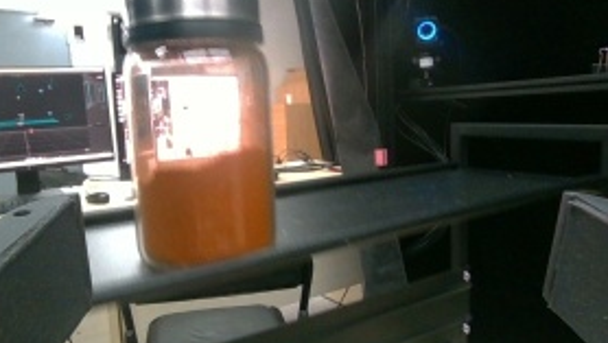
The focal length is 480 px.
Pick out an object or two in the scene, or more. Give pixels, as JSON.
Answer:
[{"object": "jar", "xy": [200, 121]}]

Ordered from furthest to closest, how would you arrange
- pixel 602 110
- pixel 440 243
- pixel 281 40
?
pixel 281 40, pixel 440 243, pixel 602 110

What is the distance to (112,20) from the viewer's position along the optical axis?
303.9cm

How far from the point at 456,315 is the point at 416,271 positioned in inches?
51.92

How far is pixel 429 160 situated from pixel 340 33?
511mm

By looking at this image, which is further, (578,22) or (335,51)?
(335,51)

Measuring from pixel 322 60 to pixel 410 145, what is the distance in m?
0.411

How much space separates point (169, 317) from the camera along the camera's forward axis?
4.494ft

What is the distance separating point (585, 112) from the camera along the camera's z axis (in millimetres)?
1219

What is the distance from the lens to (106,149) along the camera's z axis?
1744 millimetres

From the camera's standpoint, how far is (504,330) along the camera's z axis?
1.469 metres

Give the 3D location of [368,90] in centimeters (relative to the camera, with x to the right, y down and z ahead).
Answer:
(21.2, -27.0, 161.3)

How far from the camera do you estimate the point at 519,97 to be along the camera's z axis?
1.354 meters

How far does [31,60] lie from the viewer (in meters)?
2.984

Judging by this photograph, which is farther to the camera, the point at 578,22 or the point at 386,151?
the point at 386,151

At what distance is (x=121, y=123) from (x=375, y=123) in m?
0.950

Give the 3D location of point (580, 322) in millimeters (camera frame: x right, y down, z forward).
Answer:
(50, 28, 90)

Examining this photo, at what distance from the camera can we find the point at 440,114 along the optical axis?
5.112 feet
